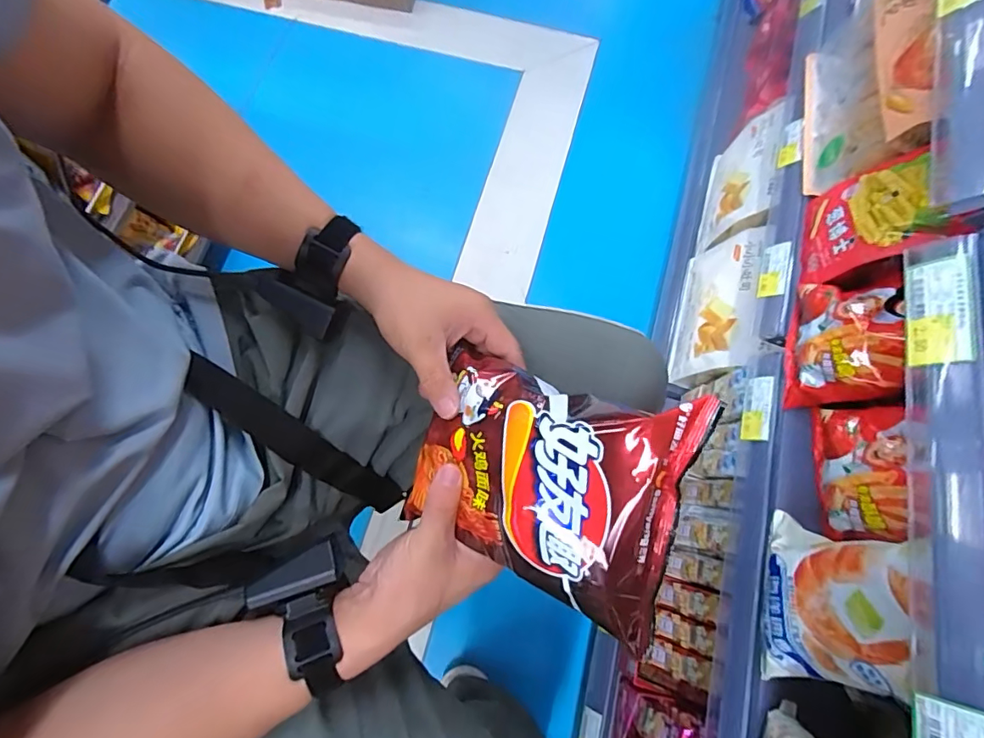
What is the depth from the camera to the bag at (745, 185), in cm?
93.2
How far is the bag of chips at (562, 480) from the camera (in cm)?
34.8
